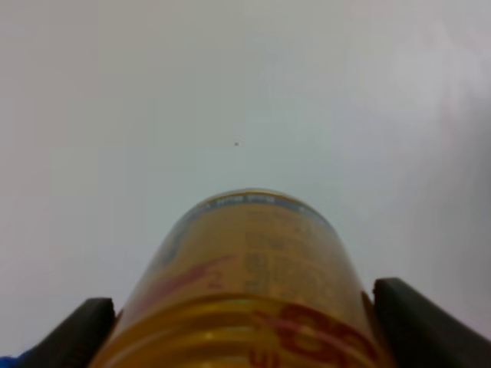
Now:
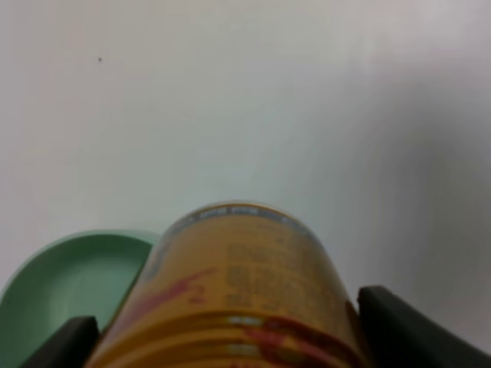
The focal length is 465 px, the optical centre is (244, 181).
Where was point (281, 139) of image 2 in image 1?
[389, 198]
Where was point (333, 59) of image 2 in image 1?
[418, 127]
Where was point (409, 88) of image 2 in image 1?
[490, 137]
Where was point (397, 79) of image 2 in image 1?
[478, 132]
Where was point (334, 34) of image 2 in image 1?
[414, 108]
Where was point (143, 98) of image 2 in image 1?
[270, 185]
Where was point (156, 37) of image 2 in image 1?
[272, 138]
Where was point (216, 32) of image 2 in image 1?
[318, 125]
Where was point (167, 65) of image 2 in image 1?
[284, 157]
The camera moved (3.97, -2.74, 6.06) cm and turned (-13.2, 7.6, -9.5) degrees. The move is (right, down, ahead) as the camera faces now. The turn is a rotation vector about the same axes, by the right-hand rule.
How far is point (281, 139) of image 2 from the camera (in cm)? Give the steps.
Match in image 1: (389, 198)
Lens distortion: small
With the camera's turn undone = (389, 198) rotated by (13.2, -7.6, 9.5) degrees = (329, 110)
Parallax in x = 329 - 281 = 48 px
Pixels from centre = 329 - 244 = 85 px
Depth = (focal length × move right - pixels from centre × move ahead) / parallax = (465 × 3.97 - 85 × 6.06) / 48 = (1846.05 - 515.1) / 48 = 1330.95 / 48 = 27.7 cm
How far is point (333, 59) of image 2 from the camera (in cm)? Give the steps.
Match in image 1: (418, 127)
Lens distortion: small
With the camera's turn undone = (418, 127) rotated by (13.2, -7.6, 9.5) degrees = (372, 44)
Parallax in x = 372 - 333 = 39 px
Pixels from centre = 372 - 244 = 128 px
Depth = (focal length × move right - pixels from centre × move ahead) / parallax = (465 × 3.97 - 128 × 6.06) / 39 = (1846.05 - 775.68) / 39 = 1070.37 / 39 = 27.4 cm
